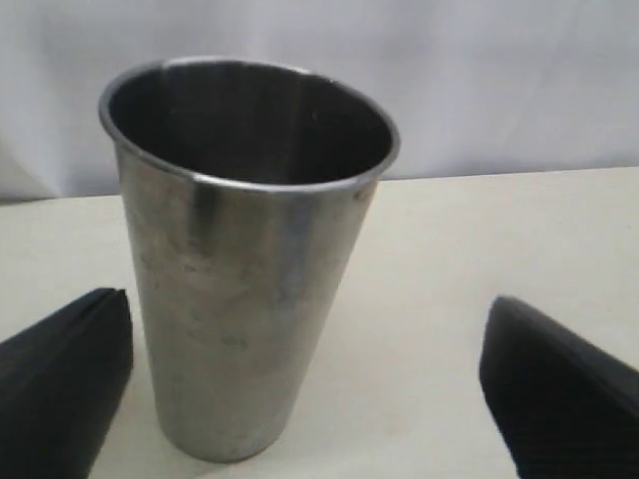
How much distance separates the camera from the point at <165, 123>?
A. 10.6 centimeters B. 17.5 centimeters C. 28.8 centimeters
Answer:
B.
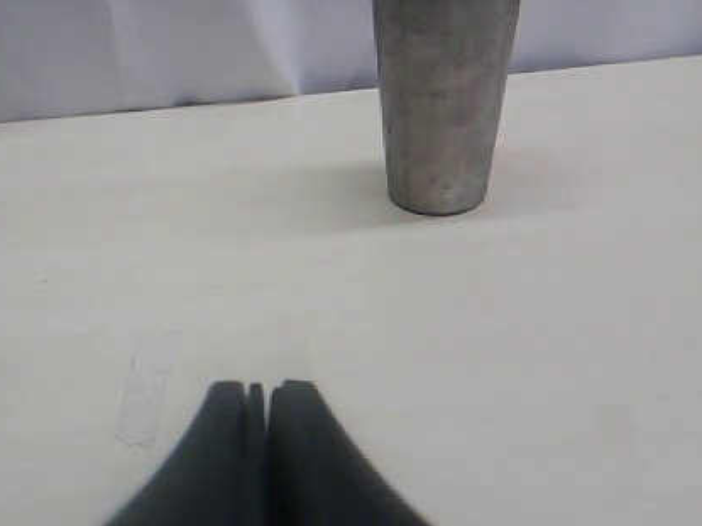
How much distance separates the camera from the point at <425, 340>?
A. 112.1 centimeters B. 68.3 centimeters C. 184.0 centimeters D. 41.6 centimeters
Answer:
D.
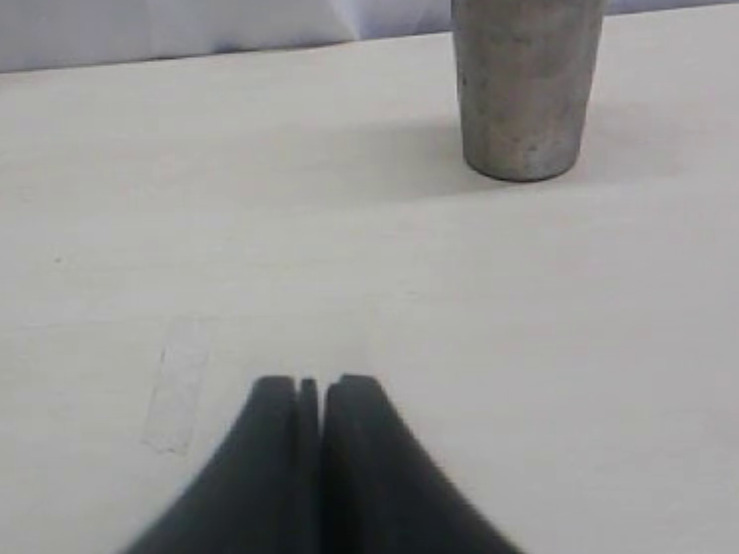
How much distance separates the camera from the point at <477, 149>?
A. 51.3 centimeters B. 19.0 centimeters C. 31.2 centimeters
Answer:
A.
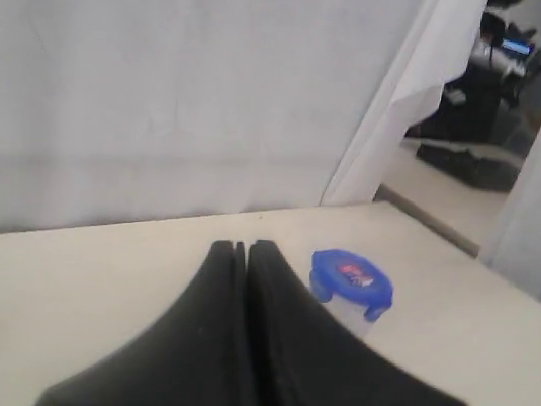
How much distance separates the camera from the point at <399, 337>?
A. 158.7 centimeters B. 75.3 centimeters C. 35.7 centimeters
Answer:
B.
